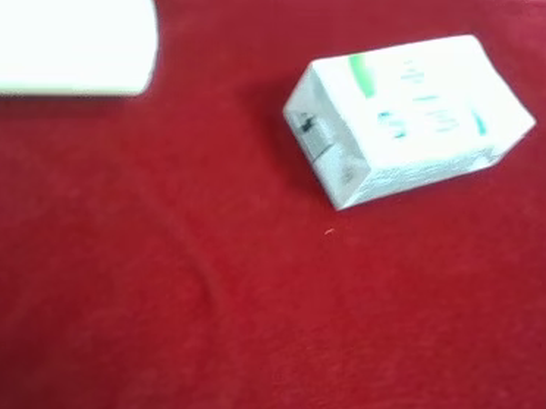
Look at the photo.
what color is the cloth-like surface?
deep red
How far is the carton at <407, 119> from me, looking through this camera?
438mm
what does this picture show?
a small white box with green markings lies at the upper right, with part of a plain white object at the upper left.
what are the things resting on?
they're on a plain red surface that looks like fabric.
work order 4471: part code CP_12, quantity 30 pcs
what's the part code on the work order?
CP_12
